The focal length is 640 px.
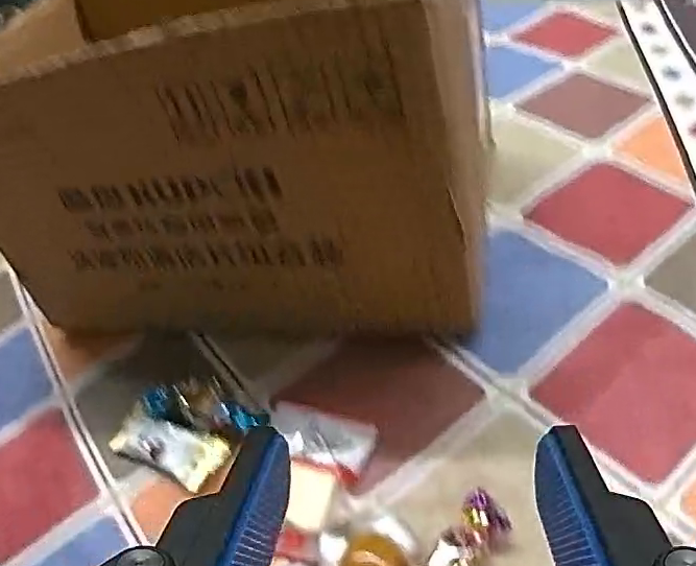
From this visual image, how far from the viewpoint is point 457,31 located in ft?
0.678

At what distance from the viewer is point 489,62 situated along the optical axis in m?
0.435

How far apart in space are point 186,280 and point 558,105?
251mm

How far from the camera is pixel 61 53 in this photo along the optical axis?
32.7cm

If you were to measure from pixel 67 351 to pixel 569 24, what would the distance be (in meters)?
0.422

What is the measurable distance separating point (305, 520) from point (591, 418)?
4.46 inches

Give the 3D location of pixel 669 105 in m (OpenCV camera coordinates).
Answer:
(0.197, -0.110, 0.352)

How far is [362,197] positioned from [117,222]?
0.351 ft

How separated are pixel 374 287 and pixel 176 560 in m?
0.176

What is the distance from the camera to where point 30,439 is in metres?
0.290

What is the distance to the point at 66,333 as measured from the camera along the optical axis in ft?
1.108

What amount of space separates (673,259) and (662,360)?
0.059 metres

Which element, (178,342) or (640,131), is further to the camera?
(640,131)

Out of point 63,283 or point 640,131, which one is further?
point 640,131

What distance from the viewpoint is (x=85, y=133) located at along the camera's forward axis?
0.221 metres

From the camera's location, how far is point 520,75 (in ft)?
1.348

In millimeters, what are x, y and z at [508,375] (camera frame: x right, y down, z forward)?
(64, 38, 253)

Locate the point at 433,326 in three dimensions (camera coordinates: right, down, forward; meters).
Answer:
(0.035, 0.018, 0.265)

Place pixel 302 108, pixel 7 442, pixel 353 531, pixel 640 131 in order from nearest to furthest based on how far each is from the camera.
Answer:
pixel 302 108
pixel 353 531
pixel 7 442
pixel 640 131

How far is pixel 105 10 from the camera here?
33.7 centimetres

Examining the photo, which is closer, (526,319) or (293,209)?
(293,209)

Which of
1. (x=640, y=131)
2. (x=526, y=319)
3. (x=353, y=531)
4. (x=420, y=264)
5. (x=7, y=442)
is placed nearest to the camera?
(x=353, y=531)

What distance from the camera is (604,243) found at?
28.8 cm
